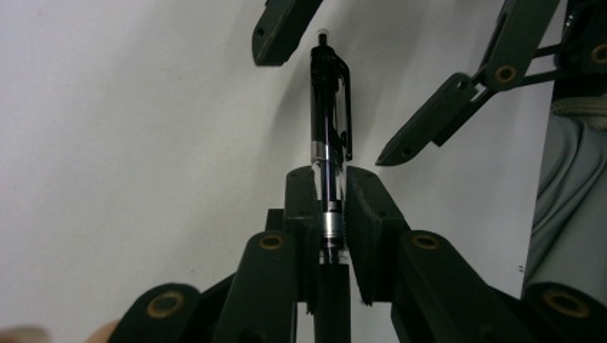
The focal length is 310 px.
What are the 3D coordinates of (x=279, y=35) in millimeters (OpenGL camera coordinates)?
(-9, 50, -114)

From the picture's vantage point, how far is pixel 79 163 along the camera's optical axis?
142 millimetres

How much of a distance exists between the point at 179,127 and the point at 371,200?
0.108 metres

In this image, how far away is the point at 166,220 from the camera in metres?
0.140

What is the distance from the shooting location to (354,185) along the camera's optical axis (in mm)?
91

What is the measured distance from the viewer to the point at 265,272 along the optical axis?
0.060 metres

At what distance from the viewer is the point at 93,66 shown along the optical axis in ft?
0.503

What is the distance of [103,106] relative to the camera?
0.149 m

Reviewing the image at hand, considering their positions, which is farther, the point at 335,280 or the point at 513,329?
the point at 335,280

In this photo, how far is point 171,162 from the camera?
14.6cm

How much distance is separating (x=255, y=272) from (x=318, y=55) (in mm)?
85

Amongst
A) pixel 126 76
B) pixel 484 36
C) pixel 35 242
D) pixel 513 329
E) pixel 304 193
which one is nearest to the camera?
pixel 513 329

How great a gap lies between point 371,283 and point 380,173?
85mm

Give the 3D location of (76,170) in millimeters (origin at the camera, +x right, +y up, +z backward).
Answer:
(-104, 1, -141)

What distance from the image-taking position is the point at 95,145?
5.69 inches

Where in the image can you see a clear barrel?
(329, 129)

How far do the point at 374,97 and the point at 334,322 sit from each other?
4.55 inches

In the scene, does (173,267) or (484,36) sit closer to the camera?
(173,267)
